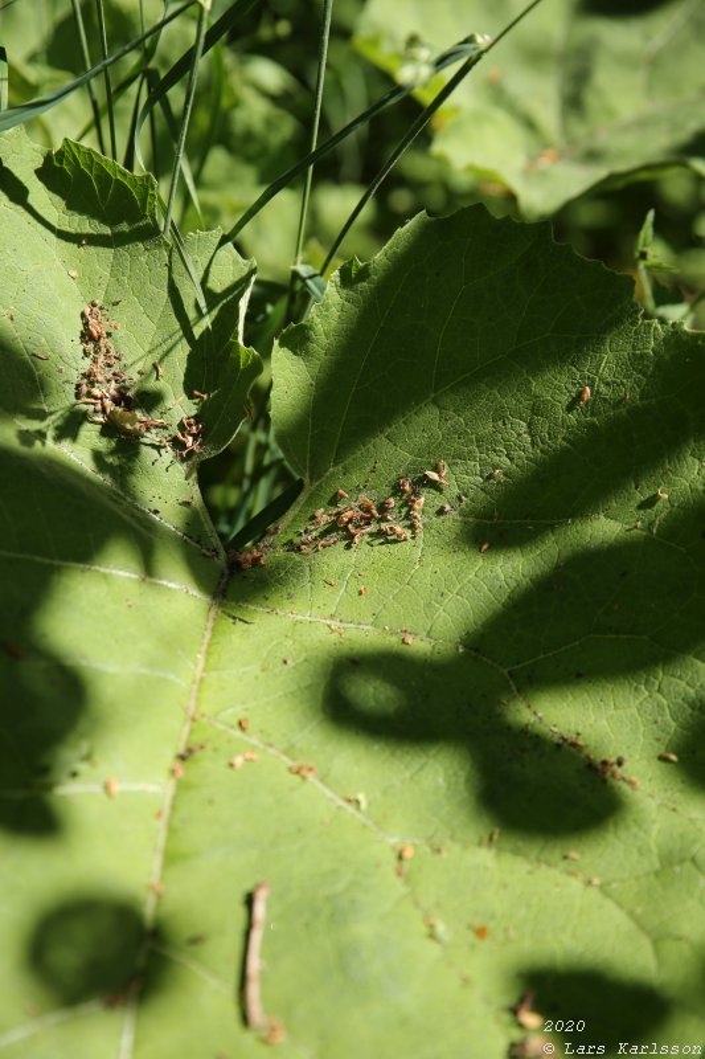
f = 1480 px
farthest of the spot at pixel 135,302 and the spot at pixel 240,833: spot at pixel 135,302
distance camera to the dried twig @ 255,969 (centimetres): 43.0
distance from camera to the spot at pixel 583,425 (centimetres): 52.0
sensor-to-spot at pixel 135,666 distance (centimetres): 47.5
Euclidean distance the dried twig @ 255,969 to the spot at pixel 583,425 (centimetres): 21.6
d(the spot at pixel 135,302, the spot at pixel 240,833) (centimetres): 19.2
